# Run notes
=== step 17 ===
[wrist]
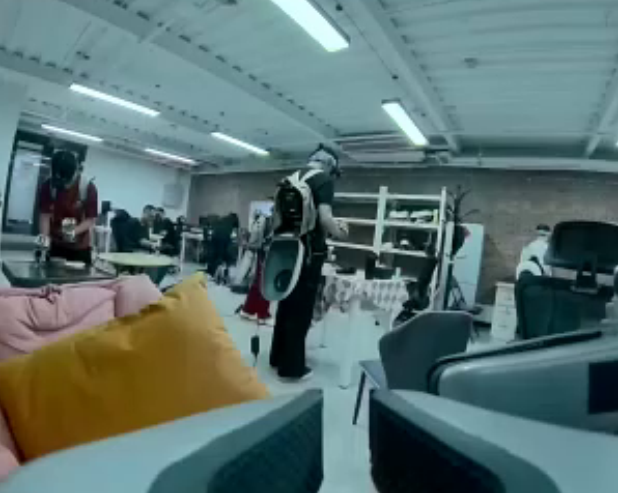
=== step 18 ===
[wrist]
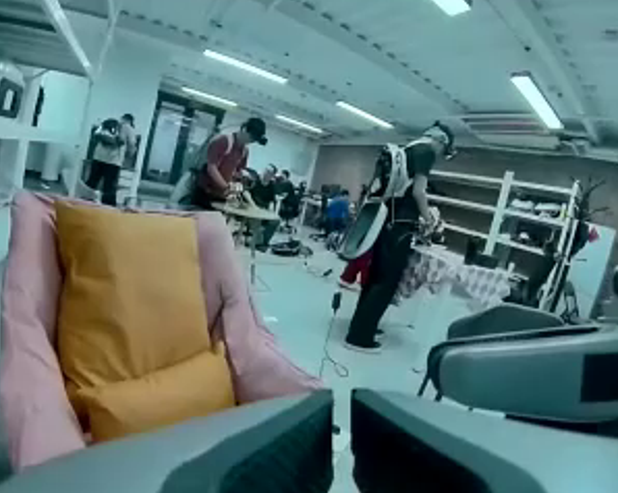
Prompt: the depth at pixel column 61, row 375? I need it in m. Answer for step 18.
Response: 0.54 m.

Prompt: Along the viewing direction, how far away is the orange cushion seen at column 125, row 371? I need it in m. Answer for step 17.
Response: 0.55 m.

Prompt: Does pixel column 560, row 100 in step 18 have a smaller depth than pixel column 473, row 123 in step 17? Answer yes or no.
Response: Yes.

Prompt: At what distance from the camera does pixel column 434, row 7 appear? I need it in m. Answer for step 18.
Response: 2.23 m.

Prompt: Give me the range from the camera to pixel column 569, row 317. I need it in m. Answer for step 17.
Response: 0.89 m.

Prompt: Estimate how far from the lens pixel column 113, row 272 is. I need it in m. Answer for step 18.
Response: 0.67 m.

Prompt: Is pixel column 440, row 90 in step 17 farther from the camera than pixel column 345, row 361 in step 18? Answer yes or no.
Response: Yes.

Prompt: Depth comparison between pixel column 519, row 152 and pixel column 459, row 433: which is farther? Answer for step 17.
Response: Pixel column 519, row 152.

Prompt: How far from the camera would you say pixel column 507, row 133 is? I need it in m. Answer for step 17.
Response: 3.63 m.

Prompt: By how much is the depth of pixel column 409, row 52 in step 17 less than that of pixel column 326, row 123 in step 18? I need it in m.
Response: 2.66 m.

